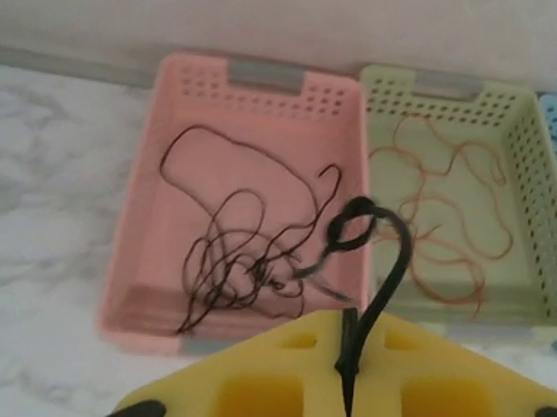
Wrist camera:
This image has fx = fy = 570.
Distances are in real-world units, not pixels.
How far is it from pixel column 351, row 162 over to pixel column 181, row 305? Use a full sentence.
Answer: Pixel column 181, row 305 lies at a distance from pixel column 351, row 162 of about 22.0 cm.
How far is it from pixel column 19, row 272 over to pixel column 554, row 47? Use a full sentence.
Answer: Pixel column 554, row 47 lies at a distance from pixel column 19, row 272 of about 57.7 cm.
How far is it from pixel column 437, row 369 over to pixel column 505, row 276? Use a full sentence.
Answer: Pixel column 505, row 276 lies at a distance from pixel column 437, row 369 of about 56.5 cm.
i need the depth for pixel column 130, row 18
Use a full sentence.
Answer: Relative to the camera, pixel column 130, row 18 sits at a depth of 61.4 cm.
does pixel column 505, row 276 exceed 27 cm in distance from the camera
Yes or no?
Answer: Yes
